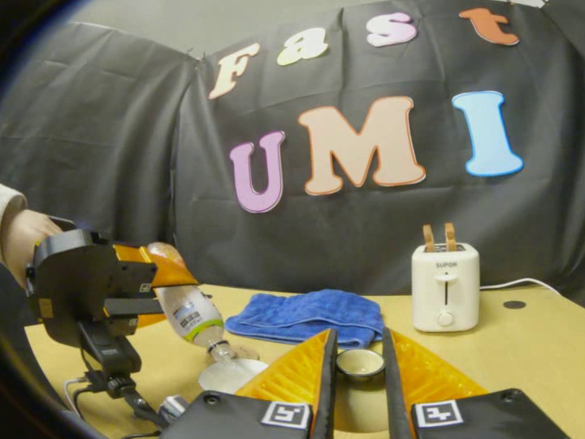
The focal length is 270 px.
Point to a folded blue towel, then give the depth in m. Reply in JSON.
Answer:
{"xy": [309, 314], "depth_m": 0.464}

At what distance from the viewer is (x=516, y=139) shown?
466 millimetres

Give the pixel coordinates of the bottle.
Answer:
(195,318)

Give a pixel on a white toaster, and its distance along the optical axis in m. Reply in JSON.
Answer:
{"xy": [444, 288], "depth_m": 0.351}

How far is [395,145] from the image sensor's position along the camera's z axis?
0.681 m

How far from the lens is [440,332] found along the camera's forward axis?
14.28 inches

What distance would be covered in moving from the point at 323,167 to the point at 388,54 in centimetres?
54.1

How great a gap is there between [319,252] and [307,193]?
217 millimetres

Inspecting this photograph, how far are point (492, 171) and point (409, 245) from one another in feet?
1.101

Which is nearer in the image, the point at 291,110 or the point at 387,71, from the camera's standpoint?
the point at 387,71

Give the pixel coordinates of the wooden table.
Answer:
[573,367]

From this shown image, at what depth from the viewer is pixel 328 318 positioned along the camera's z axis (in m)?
0.439

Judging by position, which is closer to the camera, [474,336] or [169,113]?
[474,336]

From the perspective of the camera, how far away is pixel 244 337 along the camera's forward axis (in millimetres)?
464

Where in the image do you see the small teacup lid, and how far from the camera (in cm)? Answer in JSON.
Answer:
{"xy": [360, 364], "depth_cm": 10.6}

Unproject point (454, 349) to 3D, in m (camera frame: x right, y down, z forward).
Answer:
(0.237, 0.235, 0.296)

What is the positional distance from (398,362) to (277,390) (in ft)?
0.182

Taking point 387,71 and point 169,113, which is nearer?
point 387,71

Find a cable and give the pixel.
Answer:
[87, 386]

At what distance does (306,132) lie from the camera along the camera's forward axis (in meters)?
0.841

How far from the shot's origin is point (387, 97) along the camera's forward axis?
0.700 meters

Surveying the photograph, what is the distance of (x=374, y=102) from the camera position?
0.723 meters

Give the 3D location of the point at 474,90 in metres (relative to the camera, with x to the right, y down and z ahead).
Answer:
(0.508, -0.457, 0.540)
